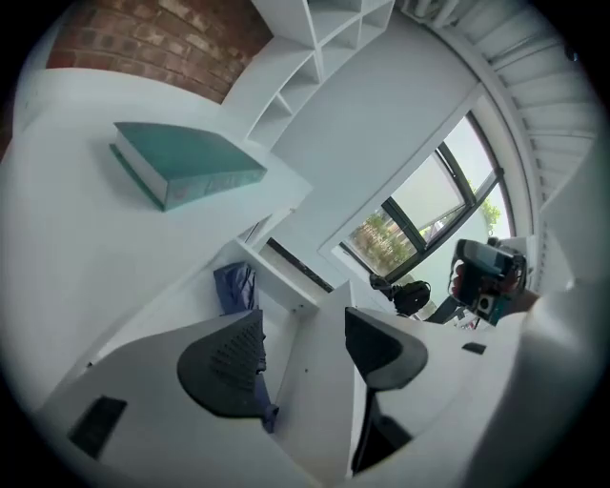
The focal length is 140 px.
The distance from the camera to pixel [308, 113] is 89 centimetres.
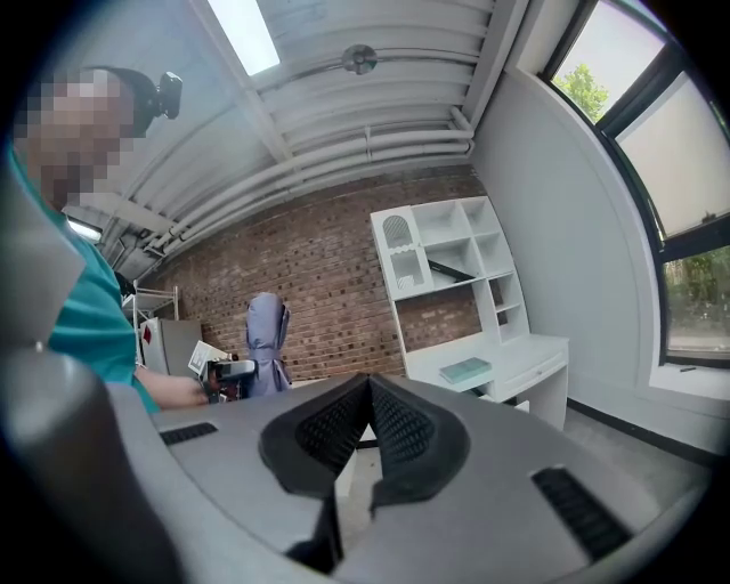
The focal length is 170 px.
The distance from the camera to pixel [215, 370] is 26 centimetres.
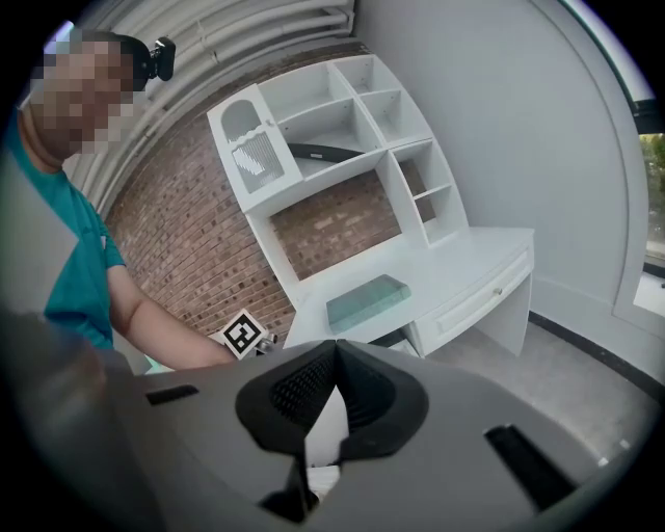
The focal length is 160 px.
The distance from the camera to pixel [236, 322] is 24 centimetres.
